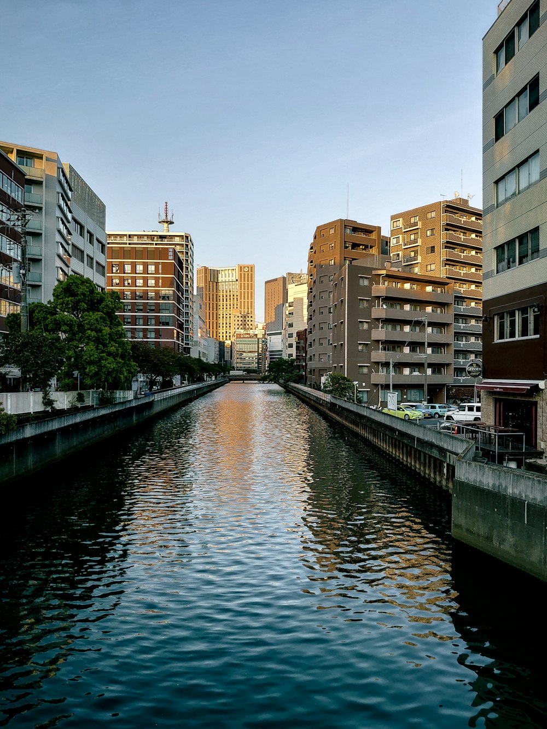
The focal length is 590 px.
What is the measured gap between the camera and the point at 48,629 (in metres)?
14.2

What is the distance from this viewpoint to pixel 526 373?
31.4 metres

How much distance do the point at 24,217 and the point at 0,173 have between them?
27.0 feet

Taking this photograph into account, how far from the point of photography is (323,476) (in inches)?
1410

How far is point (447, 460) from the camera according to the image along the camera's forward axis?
3088 centimetres

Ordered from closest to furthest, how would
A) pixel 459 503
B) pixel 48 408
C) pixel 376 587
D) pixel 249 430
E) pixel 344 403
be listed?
pixel 376 587, pixel 459 503, pixel 48 408, pixel 249 430, pixel 344 403

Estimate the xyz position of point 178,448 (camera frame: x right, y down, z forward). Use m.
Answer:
(-7.73, 6.82, 48.06)

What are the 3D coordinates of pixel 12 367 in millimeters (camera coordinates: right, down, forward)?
(-26911, 339, 61250)

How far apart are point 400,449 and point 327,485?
11123 mm

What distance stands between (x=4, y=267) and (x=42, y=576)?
148 ft

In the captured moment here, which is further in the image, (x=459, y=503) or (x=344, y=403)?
(x=344, y=403)

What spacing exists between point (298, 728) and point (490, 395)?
29.7m

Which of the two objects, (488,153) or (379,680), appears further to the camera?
(488,153)

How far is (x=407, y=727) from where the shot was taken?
34.2 feet

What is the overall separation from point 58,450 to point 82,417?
6.41m

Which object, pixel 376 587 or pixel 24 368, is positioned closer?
pixel 376 587

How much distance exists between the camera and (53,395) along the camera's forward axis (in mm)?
48688

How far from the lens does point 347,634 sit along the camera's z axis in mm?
13977

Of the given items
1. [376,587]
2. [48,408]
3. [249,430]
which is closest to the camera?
[376,587]

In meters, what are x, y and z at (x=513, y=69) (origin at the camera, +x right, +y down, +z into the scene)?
(13.71, -16.88, 33.91)

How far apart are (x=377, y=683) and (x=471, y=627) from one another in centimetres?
392

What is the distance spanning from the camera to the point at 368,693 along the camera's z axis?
1150cm

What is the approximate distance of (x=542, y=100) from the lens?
30.2 metres
